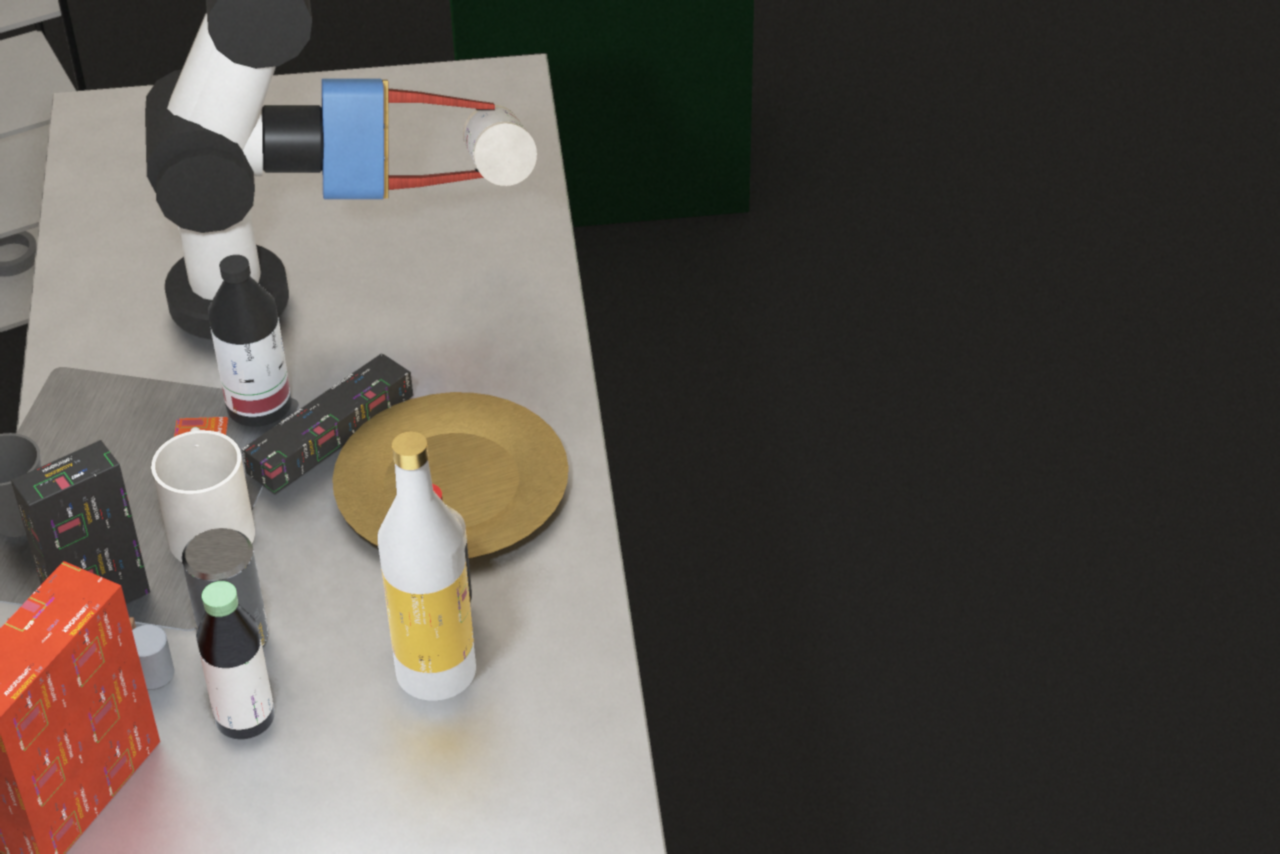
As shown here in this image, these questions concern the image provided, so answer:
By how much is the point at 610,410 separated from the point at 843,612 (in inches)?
21.66

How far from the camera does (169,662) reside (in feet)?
7.24

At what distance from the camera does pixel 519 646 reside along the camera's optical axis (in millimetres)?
2242

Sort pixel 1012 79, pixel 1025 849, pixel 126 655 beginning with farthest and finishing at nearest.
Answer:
1. pixel 1012 79
2. pixel 1025 849
3. pixel 126 655

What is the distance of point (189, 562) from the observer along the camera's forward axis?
216.1cm

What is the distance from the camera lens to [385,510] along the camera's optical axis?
236.5 cm

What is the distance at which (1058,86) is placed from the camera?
4.32 m

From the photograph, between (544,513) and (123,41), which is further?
(123,41)

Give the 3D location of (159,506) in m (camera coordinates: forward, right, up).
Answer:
(2.380, -0.488, -0.081)

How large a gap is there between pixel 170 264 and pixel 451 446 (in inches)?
17.82

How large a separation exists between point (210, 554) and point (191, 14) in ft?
8.46

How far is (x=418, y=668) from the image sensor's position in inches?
85.28

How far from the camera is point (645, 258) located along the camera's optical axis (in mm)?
3989

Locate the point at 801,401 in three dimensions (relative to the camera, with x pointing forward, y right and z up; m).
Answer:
(3.730, 0.257, 0.041)

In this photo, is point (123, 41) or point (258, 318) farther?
point (123, 41)

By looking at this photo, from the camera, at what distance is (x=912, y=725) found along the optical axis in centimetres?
326.0

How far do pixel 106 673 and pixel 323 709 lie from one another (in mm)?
231
